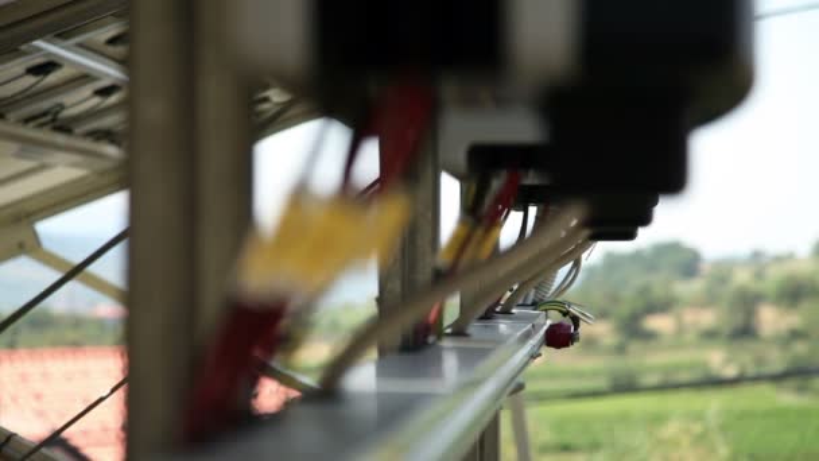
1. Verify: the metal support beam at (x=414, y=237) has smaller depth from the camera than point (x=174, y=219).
No.
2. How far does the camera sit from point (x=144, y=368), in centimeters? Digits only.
146.4
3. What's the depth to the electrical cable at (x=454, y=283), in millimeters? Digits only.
1476
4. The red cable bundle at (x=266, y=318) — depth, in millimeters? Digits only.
1373
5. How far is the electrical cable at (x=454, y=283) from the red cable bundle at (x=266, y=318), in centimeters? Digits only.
20.4
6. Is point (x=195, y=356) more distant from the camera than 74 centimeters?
Yes.
